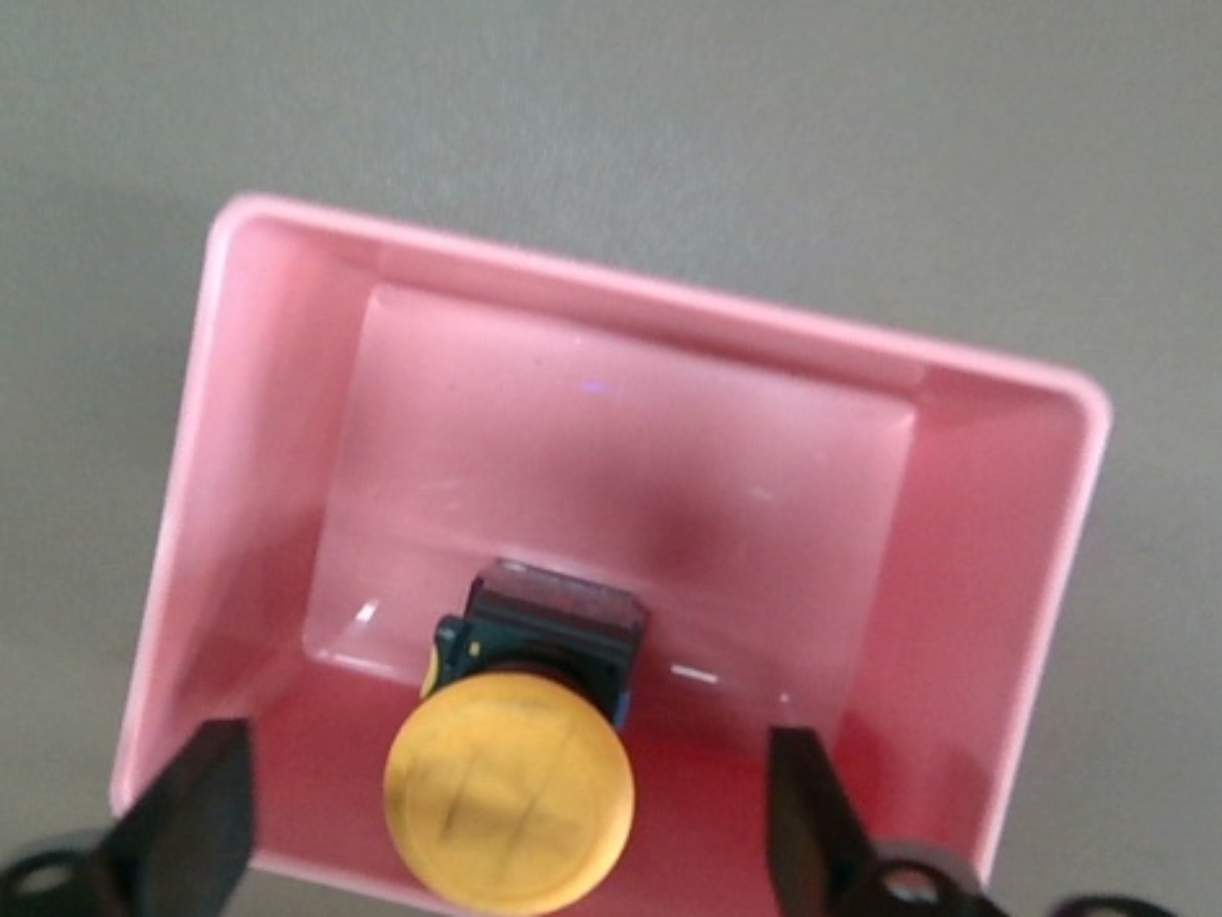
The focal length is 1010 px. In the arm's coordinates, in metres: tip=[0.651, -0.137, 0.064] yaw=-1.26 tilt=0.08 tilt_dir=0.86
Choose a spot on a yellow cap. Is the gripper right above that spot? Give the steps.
Yellow cap: at (506, 783)
Where the gripper would land: (517, 762)
Error right in the image ≈ -0.001 m
Error up in the image ≈ 0.001 m
Image right, in the arm's axes = (cos(yaw), sin(yaw)) = (cos(-1.26), sin(-1.26)) = (0.306, -0.952)
Image up, in the arm's axes = (-sin(yaw), cos(yaw)) = (0.952, 0.306)
Move = error right × image right + error up × image up = -0.001 × (0.306, -0.952) + 0.001 × (0.952, 0.306) = (0.001, 0.001) m
New position = tip + move = (0.651, -0.137) + (0.001, 0.001) = (0.652, -0.136) m
Length of the move = √(0.001² + 0.001²) = 0.001 m
Lined up (within 0.02 m)? 0.001 < 0.02, so yes
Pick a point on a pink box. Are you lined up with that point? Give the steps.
Pink box: at (840, 509)
Where the gripper would land: (517, 762)
Error right in the image ≈ 0.066 m
Error up in the image ≈ 0.030 m
Image right, in the arm's axes = (cos(yaw), sin(yaw)) = (cos(-1.26), sin(-1.26)) = (0.306, -0.952)
Image up, in the arm's axes = (-sin(yaw), cos(yaw)) = (0.952, 0.306)
Move = error right × image right + error up × image up = 0.066 × (0.306, -0.952) + 0.030 × (0.952, 0.306) = (0.049, -0.054) m
New position = tip + move = (0.651, -0.137) + (0.049, -0.054) = (0.700, -0.191) m
Length of the move = √(0.049² + (-0.054)²) = 0.073 m
Lined up (within 0.02 m)? 0.073 ≥ 0.02, so no
